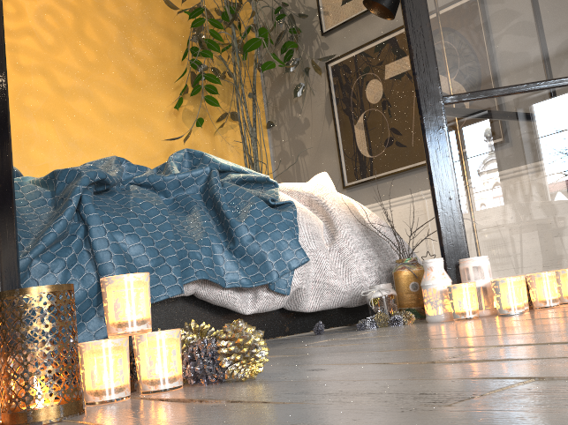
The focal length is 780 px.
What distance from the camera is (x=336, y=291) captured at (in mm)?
2492

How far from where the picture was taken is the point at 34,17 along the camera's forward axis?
4.52m

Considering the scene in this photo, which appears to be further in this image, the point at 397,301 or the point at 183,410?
the point at 397,301

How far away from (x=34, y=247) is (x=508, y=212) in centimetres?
134

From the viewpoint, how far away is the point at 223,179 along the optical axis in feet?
9.30

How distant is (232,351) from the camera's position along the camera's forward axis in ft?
4.18

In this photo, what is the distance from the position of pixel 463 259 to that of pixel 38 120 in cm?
299

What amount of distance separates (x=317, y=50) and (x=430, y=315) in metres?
3.04

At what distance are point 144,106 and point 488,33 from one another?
2.89 metres

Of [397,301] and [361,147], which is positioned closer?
[397,301]

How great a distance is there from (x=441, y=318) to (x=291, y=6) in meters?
3.41

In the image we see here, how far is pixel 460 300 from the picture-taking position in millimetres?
2104

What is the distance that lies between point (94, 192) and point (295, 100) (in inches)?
117

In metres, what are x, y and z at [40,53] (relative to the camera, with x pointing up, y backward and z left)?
(0.92, -4.51, 1.39)

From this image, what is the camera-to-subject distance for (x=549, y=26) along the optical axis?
2.36 meters

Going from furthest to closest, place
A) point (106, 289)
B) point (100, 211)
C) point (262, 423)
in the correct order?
point (100, 211) → point (106, 289) → point (262, 423)

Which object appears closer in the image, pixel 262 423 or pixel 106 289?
pixel 262 423

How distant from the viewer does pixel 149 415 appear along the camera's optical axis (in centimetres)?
106

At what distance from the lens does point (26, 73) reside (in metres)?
4.44

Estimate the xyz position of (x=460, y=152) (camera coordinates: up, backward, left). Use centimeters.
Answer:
(19, -237, -54)

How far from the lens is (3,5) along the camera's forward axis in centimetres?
442

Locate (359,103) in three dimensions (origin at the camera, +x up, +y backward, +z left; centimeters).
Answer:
(65, -462, -45)

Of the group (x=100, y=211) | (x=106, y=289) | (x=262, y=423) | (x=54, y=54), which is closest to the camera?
(x=262, y=423)
